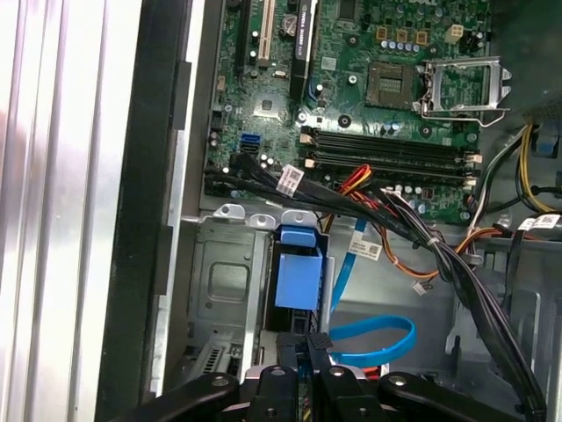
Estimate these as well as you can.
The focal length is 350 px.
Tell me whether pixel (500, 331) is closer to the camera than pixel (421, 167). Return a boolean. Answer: true
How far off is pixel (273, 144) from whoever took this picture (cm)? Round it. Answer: About 31 cm from the camera.
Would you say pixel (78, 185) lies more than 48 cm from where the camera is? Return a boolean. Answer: false
